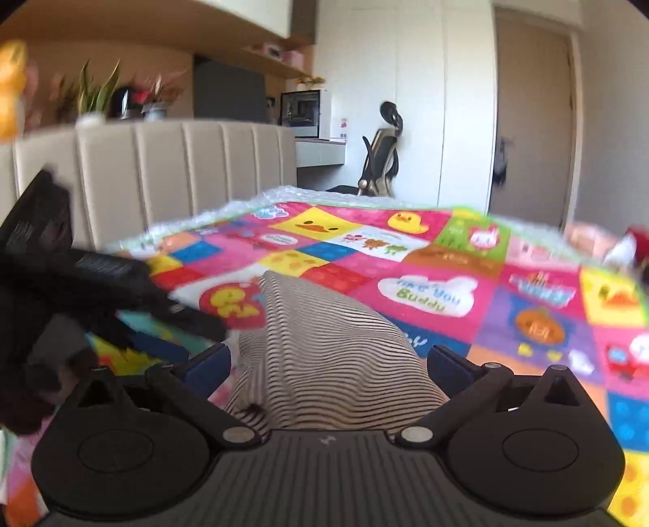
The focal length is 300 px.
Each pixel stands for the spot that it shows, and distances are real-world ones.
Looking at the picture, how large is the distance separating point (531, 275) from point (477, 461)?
0.661 metres

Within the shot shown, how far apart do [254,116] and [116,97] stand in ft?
3.240

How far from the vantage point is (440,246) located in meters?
0.689

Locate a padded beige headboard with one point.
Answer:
(162, 162)

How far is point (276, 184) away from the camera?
52.95 inches

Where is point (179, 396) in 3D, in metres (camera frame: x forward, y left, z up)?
(0.067, 0.038, -0.031)

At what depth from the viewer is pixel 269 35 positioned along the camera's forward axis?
47.69 inches

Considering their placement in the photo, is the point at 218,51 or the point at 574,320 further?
the point at 218,51

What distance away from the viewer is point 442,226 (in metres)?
0.808

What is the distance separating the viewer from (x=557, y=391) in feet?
0.213

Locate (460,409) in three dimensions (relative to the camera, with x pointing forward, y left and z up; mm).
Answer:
(62, -32, -32)

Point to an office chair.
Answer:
(381,162)

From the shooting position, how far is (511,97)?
1.920 meters

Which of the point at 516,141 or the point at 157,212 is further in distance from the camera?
the point at 516,141

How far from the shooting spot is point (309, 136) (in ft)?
7.104

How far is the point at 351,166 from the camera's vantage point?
2.299 metres

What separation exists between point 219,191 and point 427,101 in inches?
67.16

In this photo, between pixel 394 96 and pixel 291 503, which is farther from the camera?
pixel 394 96

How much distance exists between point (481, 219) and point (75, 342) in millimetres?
922
